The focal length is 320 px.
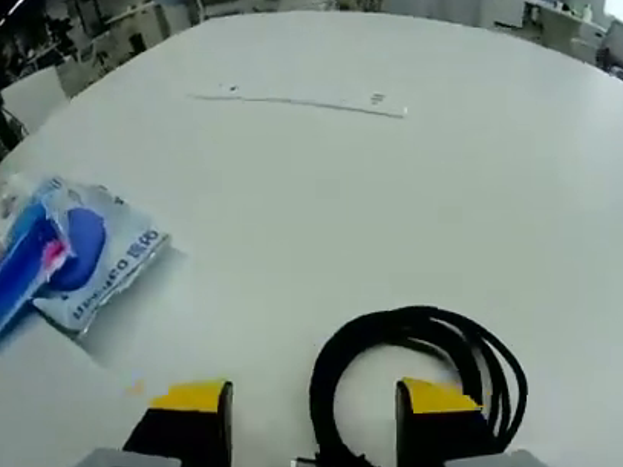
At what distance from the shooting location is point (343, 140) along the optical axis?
0.31 meters

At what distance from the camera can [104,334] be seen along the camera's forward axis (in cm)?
19.1

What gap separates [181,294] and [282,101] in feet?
0.91

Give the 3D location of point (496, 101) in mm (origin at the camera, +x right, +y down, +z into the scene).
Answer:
(252, -180, 362)

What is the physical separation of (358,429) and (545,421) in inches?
4.50

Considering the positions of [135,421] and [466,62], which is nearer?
[135,421]

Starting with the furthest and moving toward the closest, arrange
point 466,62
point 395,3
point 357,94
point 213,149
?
1. point 395,3
2. point 466,62
3. point 357,94
4. point 213,149

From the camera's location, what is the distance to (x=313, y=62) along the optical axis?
47.4 centimetres

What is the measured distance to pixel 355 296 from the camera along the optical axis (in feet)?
0.65

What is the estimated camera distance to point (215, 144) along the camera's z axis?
0.33m

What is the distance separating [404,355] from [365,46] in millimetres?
542

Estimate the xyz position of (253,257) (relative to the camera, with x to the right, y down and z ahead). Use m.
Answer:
(-0.041, 0.017, 0.226)

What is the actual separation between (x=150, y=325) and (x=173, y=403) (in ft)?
0.43

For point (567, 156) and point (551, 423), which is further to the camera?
point (567, 156)

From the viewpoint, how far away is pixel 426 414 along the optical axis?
0.266ft

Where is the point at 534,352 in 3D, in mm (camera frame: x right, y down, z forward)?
(141, 74, 157)

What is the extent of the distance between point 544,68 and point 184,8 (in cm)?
319.1

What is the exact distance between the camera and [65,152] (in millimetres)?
393

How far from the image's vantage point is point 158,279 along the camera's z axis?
0.22 m

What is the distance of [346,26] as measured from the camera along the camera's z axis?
24.91 inches

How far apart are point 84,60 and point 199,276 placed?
5.00m

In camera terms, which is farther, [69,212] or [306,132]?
[306,132]

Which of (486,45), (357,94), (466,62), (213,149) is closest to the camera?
(213,149)
